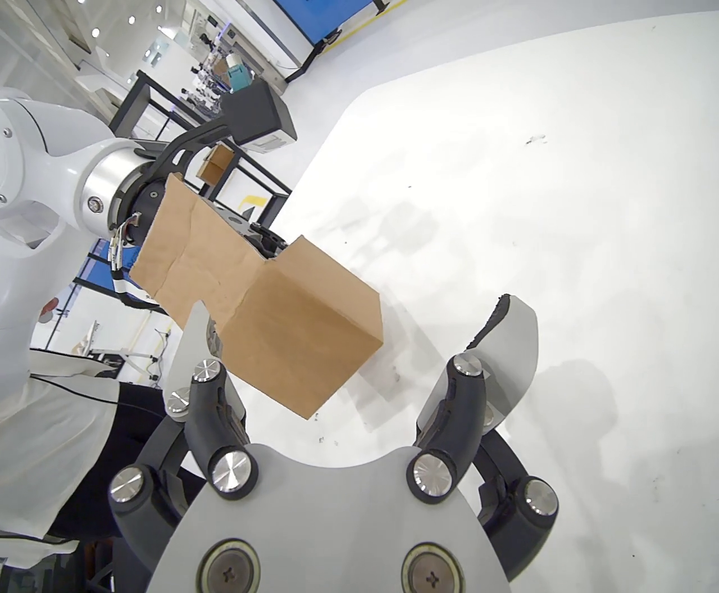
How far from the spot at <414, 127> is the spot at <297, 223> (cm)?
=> 22.3 centimetres or so.
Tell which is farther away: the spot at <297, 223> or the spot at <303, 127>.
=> The spot at <303, 127> is the more distant one.
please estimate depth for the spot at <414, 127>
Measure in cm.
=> Somewhere near 33.0 centimetres.
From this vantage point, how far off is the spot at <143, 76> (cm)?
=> It's about 85.8 centimetres away.
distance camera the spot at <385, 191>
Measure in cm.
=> 31.9 centimetres from the camera.
